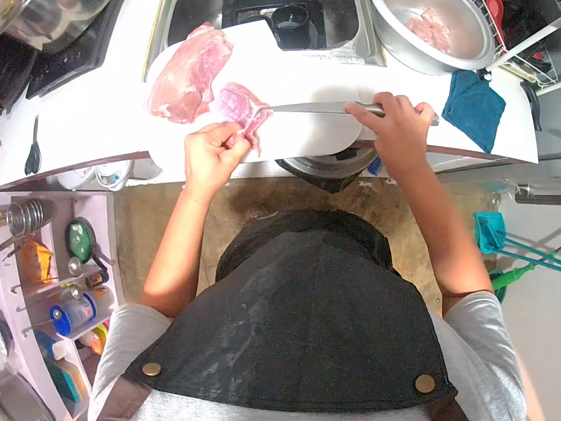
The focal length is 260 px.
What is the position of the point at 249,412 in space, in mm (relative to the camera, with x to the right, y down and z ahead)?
(-19, 123, 123)

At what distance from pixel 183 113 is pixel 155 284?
0.264 m

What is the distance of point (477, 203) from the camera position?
3.954ft

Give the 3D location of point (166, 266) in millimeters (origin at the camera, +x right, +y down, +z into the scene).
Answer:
(-149, 72, 311)

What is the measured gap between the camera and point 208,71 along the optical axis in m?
0.377

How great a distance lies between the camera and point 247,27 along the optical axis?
0.388m

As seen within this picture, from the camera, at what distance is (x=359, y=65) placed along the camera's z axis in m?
0.393

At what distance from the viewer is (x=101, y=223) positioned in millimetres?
1233

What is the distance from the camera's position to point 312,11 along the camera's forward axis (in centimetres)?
48.5

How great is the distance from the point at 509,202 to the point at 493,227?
191 mm

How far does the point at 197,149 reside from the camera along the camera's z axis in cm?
30.5

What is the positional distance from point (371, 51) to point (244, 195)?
3.421 ft

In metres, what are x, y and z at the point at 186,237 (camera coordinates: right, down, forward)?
(-0.122, 0.035, 0.322)

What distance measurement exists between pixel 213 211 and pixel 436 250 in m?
1.241

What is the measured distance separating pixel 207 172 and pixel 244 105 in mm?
137

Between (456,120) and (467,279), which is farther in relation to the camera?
(456,120)

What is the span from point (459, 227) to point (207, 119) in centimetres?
41.3

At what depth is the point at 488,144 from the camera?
14.48 inches

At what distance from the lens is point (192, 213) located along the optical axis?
0.322 m
